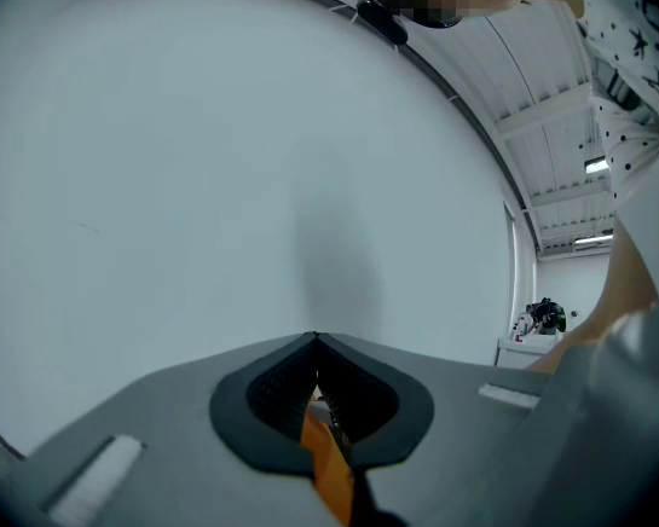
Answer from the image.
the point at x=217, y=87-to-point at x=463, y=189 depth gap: 550mm
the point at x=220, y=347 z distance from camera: 314mm
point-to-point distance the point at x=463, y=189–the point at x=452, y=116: 743mm
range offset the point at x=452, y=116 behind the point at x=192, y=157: 705mm
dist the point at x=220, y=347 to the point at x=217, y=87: 637mm
